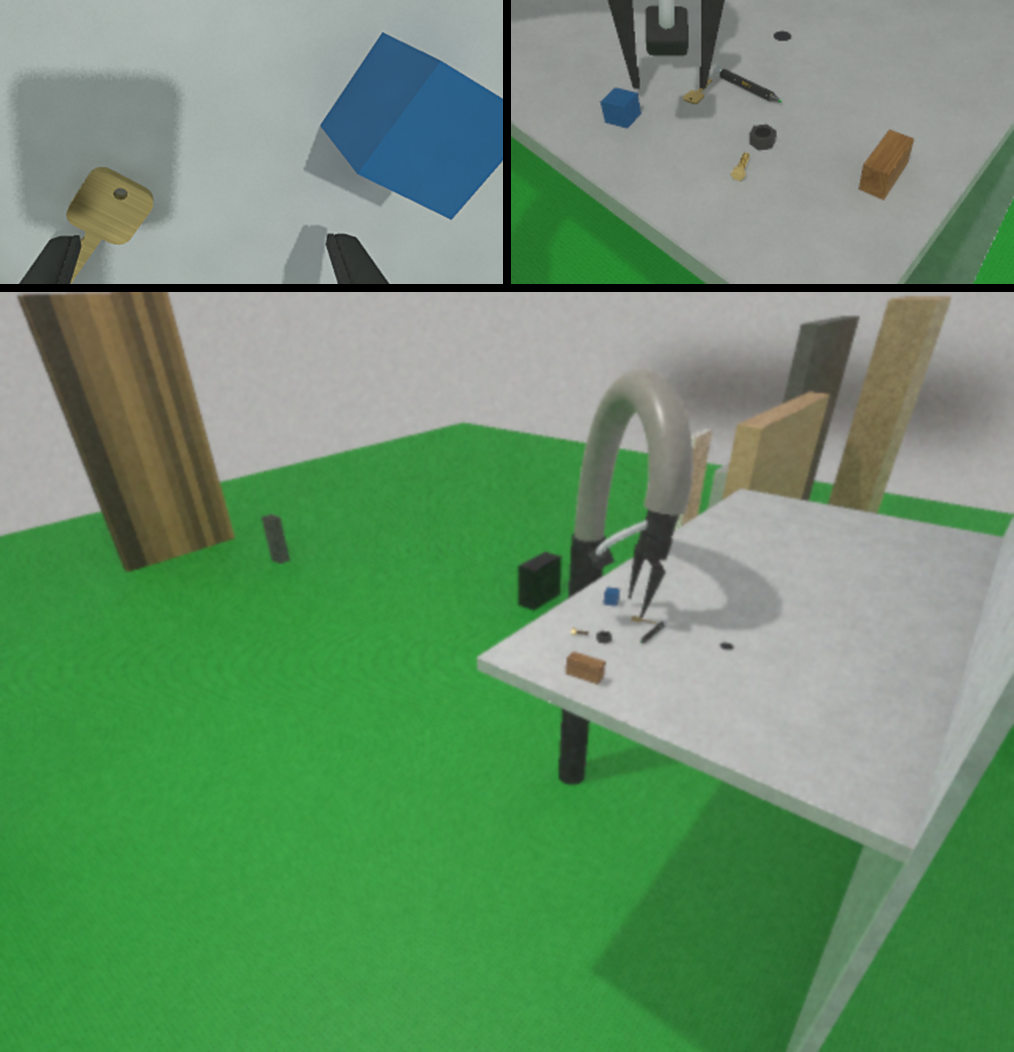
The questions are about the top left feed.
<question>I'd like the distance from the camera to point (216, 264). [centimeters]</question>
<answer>14.8</answer>
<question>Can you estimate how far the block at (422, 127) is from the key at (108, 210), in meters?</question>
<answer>0.085</answer>
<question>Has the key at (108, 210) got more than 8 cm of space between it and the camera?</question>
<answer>yep</answer>
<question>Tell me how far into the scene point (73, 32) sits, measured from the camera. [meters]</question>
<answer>0.112</answer>
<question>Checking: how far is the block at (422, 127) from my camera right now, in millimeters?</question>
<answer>105</answer>
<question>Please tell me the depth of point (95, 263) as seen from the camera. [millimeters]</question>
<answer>140</answer>
